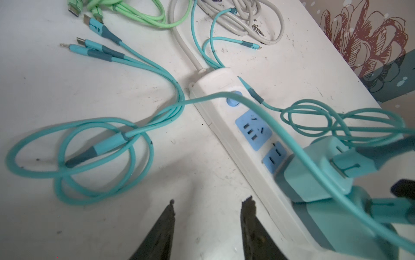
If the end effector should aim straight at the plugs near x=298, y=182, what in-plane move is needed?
In the plane perpendicular to the gripper's axis, the tool must move to align with the plugs near x=298, y=182 by 71 millimetres to the right and 3 millimetres up.

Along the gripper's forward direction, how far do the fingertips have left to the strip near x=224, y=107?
Projected onto the approach axis, the distance from the fingertips to the strip near x=224, y=107 comes to 72 millimetres.

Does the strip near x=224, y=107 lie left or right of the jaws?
Horizontally, the strip near x=224, y=107 is offset from the gripper to the right.

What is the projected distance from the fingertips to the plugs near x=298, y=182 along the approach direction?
Measured along the approach axis, the fingertips are short of the plugs near x=298, y=182 by 20 millimetres.

